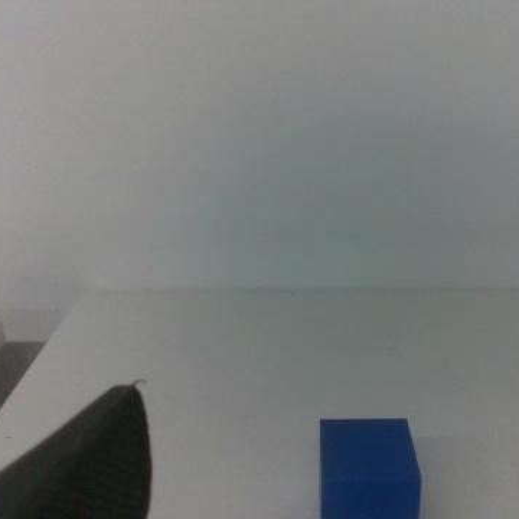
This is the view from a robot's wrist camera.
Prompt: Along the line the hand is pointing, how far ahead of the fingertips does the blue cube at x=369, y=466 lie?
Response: 17.1 centimetres.

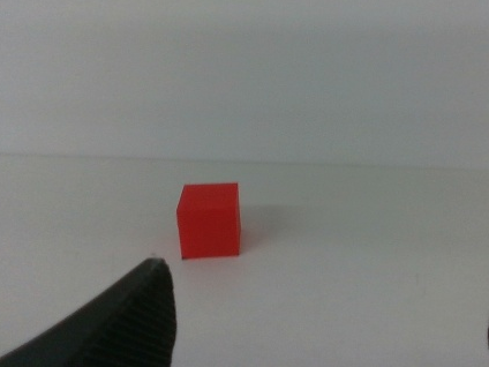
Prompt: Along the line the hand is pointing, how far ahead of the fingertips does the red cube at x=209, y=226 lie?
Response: 30.5 centimetres.

